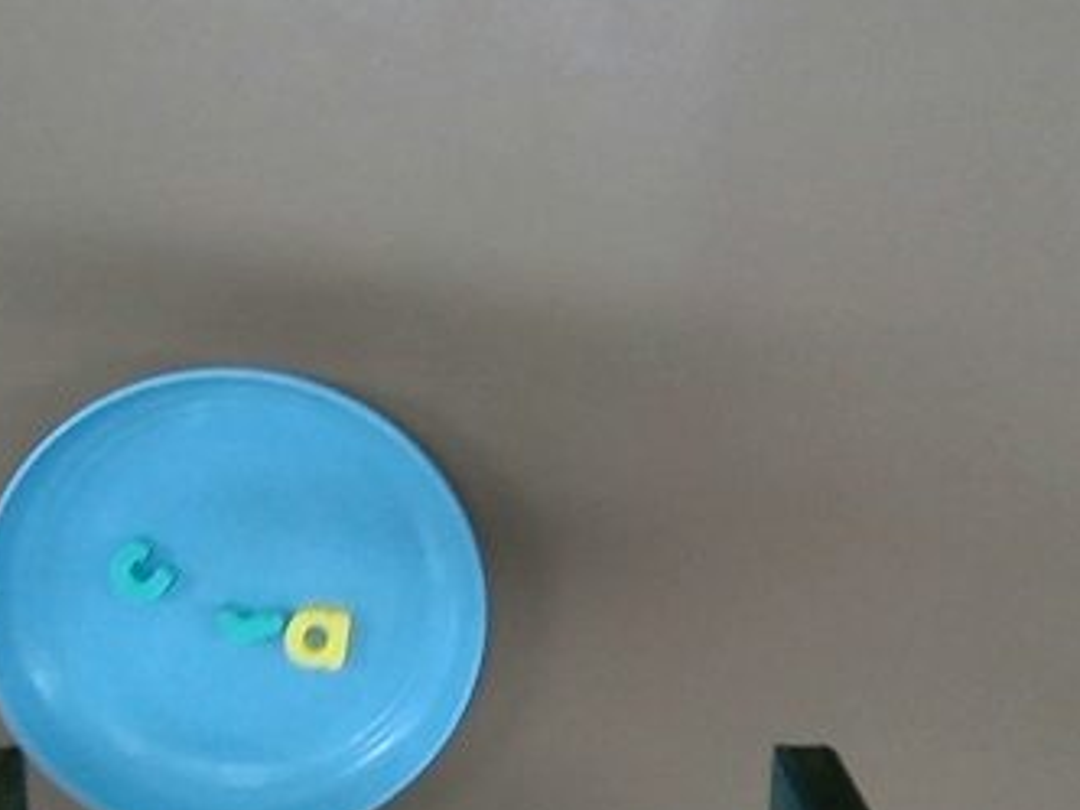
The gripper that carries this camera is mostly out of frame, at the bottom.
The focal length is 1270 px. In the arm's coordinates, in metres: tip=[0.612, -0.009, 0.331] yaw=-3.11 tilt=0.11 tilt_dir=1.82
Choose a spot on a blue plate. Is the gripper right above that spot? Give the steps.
Blue plate: at (229, 590)
Going straight down, the gripper lands at: (433, 283)
Gap right in the picture ≈ -0.087 m
Gap up in the picture ≈ -0.123 m
Picture right, in the arm's axes = (cos(yaw), sin(yaw)) = (cos(-3.11), sin(-3.11)) = (-1.000, -0.032)
Picture up, in the arm's axes = (-sin(yaw), cos(yaw)) = (0.032, -1.000)
Move = gap right × picture right + gap up × picture up = -0.087 × (-1.000, -0.032) + (-0.123) × (0.032, -1.000) = (0.083, 0.126) m
Target = tip + move = (0.612, -0.009) + (0.083, 0.126) = (0.695, 0.117) m
Length of the move = √(0.083² + 0.126²) = 0.151 m
Lined up (within 0.02 m)? 0.151 ≥ 0.02, so no
